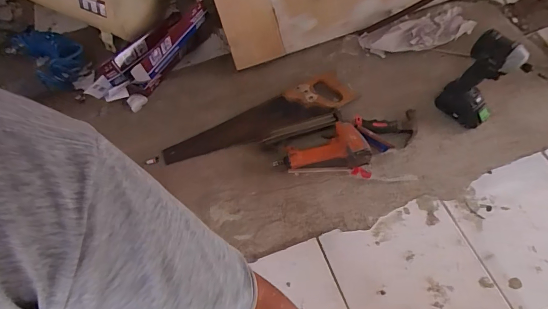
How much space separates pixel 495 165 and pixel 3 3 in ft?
5.457

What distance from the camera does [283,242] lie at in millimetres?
791

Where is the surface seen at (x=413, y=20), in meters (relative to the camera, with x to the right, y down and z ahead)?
(0.412, -0.394, 1.036)

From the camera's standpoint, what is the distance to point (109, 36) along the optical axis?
1.079m

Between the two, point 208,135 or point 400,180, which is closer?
point 400,180

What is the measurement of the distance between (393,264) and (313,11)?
763 mm

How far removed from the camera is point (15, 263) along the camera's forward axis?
0.171m

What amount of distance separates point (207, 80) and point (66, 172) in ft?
2.979

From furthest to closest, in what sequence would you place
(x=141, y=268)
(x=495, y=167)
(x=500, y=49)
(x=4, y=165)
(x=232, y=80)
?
(x=232, y=80) → (x=495, y=167) → (x=500, y=49) → (x=141, y=268) → (x=4, y=165)

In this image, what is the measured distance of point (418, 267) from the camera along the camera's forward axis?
2.437 feet

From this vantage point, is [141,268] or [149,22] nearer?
[141,268]

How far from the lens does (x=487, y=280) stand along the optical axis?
72.4 centimetres

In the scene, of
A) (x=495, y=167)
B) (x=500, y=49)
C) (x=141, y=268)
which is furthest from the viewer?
(x=495, y=167)

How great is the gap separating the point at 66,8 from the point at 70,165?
1.085 m

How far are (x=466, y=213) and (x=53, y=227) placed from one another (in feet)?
2.747

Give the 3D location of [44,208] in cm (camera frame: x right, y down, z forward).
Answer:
(-11.4, 2.7, 17.4)

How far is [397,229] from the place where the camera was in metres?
0.788

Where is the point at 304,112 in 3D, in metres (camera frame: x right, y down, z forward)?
(0.083, -0.114, 0.957)

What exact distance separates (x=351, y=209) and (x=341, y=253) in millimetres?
109

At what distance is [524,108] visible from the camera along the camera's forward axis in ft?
3.126

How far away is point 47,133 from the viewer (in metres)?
0.182

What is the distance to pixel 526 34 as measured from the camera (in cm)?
111.6

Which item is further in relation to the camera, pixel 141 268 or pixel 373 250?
pixel 373 250
